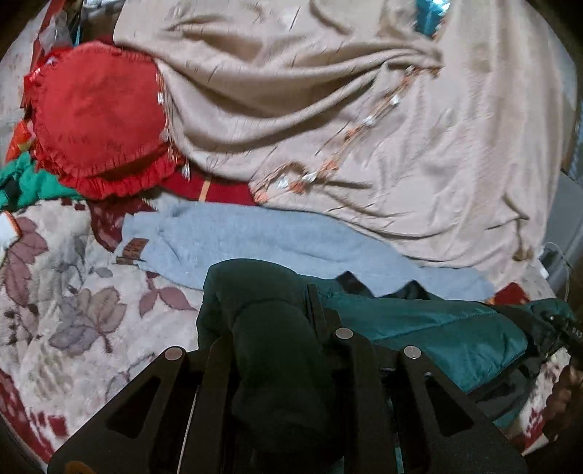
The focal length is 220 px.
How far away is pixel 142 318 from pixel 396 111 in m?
0.586

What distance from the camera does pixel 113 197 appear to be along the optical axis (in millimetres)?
311

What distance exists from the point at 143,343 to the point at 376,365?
0.778 feet

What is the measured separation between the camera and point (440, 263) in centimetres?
45.0

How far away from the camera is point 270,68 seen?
0.313 metres

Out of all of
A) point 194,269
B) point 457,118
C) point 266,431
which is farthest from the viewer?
point 457,118

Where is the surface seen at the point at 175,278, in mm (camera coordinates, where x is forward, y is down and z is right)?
(257, 50, -145)

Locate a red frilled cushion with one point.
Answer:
[98,127]

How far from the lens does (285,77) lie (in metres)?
0.321

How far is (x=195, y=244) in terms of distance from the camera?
0.300m

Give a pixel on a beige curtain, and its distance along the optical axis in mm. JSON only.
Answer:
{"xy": [364, 127], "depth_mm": 399}

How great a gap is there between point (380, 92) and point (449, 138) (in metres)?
0.212

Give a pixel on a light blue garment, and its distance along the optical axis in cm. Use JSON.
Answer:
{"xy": [273, 244], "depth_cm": 36.3}

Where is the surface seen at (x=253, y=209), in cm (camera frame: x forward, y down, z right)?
(39.1, -5.2, -6.3)

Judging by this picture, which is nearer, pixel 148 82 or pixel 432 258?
pixel 148 82

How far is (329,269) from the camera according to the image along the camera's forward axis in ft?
1.201

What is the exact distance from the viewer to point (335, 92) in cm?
35.8

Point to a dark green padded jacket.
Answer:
(418, 328)

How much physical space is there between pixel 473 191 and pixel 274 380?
0.620 meters

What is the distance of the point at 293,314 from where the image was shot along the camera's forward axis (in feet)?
0.279

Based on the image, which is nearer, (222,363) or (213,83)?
(222,363)
